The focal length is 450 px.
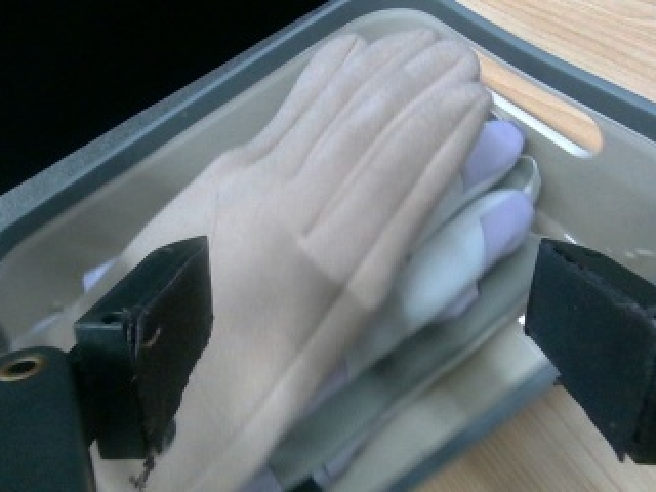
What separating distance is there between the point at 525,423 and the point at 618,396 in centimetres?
13.7

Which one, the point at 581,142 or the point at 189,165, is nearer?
the point at 581,142

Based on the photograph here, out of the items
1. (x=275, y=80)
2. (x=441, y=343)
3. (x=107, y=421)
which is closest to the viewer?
(x=107, y=421)

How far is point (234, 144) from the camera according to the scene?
24.5 centimetres

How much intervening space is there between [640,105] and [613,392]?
0.121m

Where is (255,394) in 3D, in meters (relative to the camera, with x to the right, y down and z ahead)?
(-0.022, 0.045, 0.135)

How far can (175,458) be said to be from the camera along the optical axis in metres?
0.133

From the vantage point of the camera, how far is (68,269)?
0.771ft

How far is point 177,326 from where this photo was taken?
0.258ft

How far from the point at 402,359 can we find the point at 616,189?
112 millimetres

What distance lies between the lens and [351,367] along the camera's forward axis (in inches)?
6.43

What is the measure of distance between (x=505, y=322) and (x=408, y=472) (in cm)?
10.7

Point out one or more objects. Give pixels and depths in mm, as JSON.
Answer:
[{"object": "beige glove", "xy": [322, 185], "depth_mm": 144}]

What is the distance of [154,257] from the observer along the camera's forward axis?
0.280ft

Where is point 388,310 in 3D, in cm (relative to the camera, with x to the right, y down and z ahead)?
(2.2, 2.4, 16.6)

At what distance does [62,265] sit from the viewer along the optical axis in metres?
0.232

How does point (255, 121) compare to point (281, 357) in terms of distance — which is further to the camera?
point (255, 121)

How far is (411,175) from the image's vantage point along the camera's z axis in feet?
0.464
